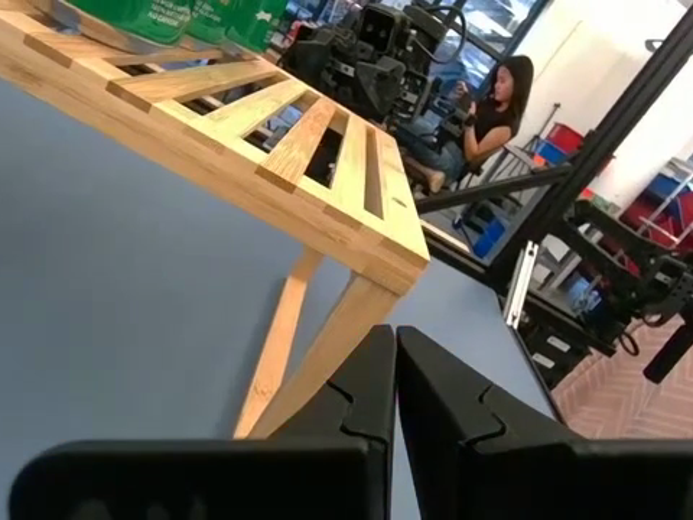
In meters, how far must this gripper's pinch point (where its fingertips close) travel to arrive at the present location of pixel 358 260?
0.081

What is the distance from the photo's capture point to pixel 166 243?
0.420 m

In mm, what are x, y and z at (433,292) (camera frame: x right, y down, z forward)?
(122, 45, 651)

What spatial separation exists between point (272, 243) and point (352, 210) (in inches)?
14.20

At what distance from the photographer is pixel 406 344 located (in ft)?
0.305

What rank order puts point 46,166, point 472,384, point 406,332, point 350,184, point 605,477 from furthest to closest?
point 46,166
point 350,184
point 406,332
point 472,384
point 605,477

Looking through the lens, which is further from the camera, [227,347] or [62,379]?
[227,347]

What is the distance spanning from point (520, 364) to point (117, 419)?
19.53 inches

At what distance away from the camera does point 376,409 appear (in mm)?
66

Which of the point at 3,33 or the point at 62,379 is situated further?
the point at 62,379

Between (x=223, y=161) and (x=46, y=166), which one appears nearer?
(x=223, y=161)

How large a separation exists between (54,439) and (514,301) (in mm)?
648

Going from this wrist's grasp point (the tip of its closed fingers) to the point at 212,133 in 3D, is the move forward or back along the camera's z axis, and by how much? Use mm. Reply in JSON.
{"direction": "forward", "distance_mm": 65}

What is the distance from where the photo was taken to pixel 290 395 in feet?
0.680

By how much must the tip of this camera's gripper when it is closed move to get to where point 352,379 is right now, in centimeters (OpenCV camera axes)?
(-1.0, -0.1, -3.3)

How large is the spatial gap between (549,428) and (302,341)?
0.351 meters

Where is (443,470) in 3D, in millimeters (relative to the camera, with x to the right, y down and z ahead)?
(15, 31, 69)

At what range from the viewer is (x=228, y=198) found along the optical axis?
0.180 meters

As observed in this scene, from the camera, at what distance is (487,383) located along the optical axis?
74 millimetres

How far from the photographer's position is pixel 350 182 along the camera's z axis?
8.48 inches

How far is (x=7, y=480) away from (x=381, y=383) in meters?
0.212

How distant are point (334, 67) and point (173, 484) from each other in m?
0.549

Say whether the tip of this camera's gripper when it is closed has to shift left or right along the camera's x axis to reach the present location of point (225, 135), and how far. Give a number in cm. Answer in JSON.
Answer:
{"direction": "left", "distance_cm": 5.7}

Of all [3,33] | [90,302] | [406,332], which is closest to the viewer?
[406,332]

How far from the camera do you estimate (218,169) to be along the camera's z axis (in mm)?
175

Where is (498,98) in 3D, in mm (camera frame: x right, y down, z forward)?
(964, -1019, 2950)

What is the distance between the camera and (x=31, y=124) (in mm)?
465
